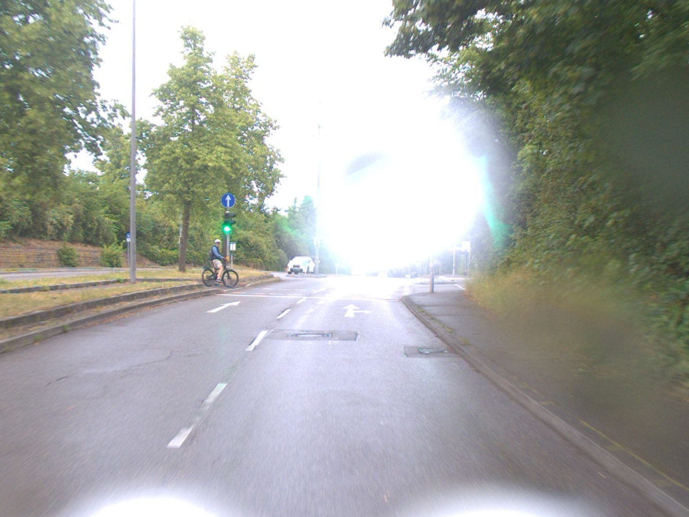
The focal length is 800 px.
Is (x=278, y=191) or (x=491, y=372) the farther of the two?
(x=278, y=191)

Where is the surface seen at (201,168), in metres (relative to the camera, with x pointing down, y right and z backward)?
(-3.94, -6.59, -36.84)

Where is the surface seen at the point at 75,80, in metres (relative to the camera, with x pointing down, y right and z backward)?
(-3.00, -4.77, -14.08)

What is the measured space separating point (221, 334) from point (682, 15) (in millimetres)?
9430

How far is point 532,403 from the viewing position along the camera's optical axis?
7.94m

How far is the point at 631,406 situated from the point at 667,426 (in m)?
0.80

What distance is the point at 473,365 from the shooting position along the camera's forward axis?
1093 centimetres

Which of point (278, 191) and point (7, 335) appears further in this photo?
point (278, 191)

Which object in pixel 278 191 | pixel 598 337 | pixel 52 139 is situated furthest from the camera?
pixel 278 191

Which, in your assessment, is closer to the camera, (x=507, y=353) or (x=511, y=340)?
(x=507, y=353)

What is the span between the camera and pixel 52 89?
13988 mm

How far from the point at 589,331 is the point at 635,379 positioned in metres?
2.50

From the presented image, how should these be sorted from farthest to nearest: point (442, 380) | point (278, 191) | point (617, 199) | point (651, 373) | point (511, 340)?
point (278, 191) → point (617, 199) → point (511, 340) → point (442, 380) → point (651, 373)

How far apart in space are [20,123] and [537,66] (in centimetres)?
924

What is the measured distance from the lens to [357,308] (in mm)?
22199

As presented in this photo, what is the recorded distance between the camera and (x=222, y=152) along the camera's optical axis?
112 feet

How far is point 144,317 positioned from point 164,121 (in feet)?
65.1

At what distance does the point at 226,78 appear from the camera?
143 feet

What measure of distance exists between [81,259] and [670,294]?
52.5 meters

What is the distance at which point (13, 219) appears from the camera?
47811 mm

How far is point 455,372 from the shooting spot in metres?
10.2

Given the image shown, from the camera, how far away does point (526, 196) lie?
2077 centimetres

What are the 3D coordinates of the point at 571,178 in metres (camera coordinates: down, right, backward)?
(-1.61, 4.76, -17.06)
